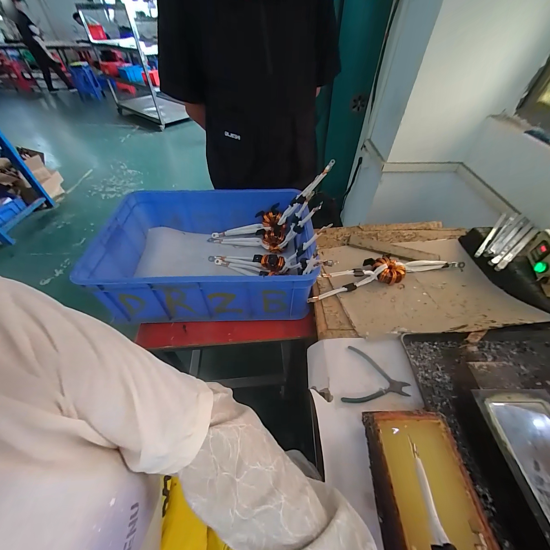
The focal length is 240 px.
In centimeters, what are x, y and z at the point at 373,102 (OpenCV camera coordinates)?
(62.3, -108.9, 151.3)

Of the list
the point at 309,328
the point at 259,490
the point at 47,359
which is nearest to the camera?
the point at 47,359

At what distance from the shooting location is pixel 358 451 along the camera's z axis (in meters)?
0.46

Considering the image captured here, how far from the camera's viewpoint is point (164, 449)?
207mm

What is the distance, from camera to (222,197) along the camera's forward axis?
878mm

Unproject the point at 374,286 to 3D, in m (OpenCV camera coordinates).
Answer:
(0.318, 0.036, 0.762)

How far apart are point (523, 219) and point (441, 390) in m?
0.78

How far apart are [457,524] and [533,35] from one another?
1.50 m

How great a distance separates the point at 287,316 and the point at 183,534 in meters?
0.49

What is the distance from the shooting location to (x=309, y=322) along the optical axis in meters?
0.72

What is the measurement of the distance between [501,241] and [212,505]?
1.01m

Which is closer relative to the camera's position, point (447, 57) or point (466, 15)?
point (466, 15)

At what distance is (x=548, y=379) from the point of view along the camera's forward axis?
21.47 inches

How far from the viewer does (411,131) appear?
1259mm

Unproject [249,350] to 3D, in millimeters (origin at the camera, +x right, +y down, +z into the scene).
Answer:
(-122, 360, 1144)

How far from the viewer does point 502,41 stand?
89.8 centimetres

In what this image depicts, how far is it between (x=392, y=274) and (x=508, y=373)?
345mm

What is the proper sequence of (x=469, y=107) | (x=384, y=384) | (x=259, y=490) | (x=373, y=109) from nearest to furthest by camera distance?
(x=259, y=490) < (x=384, y=384) < (x=469, y=107) < (x=373, y=109)

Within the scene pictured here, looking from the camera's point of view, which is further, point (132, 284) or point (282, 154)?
point (282, 154)

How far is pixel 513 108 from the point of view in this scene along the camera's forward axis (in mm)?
1062

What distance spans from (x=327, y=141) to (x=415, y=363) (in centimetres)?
138.3

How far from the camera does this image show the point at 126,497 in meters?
0.20

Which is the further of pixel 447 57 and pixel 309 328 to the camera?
pixel 447 57
